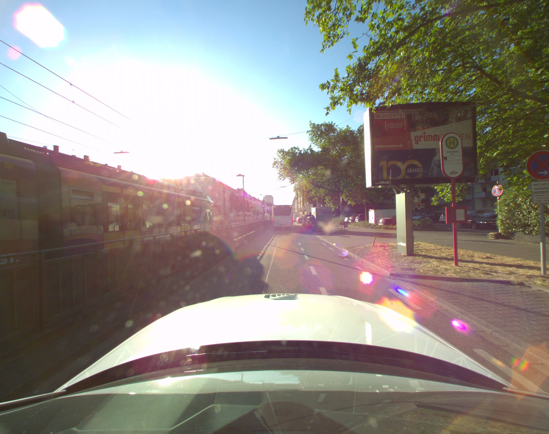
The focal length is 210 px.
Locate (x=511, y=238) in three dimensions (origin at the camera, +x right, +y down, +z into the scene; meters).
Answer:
(11.58, 1.13, 10.21)

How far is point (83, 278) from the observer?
9.86 feet

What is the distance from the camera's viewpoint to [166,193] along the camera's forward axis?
32.0 ft

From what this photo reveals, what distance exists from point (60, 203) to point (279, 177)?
35.0 m

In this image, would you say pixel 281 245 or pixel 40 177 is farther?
pixel 281 245

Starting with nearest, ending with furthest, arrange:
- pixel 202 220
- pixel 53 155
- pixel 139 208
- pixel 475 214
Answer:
pixel 53 155
pixel 139 208
pixel 202 220
pixel 475 214

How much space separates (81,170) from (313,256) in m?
7.85

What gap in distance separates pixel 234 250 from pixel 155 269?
4911 millimetres

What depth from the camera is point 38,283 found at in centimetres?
241

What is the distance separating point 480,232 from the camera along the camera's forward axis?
14.7 meters

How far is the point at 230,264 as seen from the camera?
6691 mm

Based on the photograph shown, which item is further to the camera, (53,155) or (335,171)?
(335,171)

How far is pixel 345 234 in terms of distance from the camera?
16.5 meters

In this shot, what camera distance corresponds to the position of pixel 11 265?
220cm

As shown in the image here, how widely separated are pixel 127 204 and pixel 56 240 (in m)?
2.62

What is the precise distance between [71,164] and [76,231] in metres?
1.81

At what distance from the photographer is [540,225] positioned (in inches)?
336

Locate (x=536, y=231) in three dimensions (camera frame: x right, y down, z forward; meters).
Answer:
(11.16, 0.66, 8.89)

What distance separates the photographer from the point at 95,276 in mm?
3119

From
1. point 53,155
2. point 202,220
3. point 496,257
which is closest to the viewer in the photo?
point 53,155

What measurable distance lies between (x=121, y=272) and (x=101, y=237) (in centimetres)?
364

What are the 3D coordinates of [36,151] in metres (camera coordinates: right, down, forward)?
(-5.77, -1.50, 4.90)

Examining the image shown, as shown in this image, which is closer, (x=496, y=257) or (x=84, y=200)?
(x=84, y=200)
